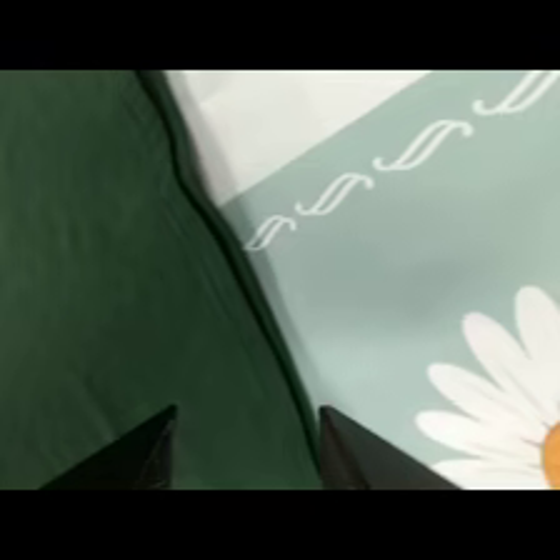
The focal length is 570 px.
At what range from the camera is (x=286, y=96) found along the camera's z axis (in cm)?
21.5

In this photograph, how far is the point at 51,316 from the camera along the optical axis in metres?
0.349

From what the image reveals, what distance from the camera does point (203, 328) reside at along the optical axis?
278mm

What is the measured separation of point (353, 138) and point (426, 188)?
3.2 cm

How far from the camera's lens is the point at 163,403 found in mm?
311

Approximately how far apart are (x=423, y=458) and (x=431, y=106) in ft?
0.429

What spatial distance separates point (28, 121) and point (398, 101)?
206mm

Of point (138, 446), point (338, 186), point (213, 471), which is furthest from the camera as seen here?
point (213, 471)

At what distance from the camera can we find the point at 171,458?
7.39 inches

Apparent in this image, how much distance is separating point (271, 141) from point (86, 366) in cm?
18.7

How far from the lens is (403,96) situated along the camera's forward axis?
7.45 inches

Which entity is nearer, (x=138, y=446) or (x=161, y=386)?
(x=138, y=446)

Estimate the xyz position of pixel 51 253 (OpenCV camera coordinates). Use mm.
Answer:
(-111, -33, 331)

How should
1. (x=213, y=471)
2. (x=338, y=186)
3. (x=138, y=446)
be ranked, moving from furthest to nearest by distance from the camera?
(x=213, y=471) → (x=338, y=186) → (x=138, y=446)

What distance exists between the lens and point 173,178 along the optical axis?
262mm

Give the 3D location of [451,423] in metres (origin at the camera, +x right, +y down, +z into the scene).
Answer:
(0.078, 0.042, 0.214)

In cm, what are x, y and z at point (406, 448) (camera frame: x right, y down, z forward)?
(6.5, 5.5, 22.9)

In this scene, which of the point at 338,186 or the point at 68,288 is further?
the point at 68,288

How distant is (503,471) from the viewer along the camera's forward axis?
0.207 m

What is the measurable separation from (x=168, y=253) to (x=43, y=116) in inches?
4.08

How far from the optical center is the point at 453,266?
0.197 m

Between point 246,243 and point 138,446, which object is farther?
point 246,243

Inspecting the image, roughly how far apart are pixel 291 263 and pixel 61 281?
0.159 meters
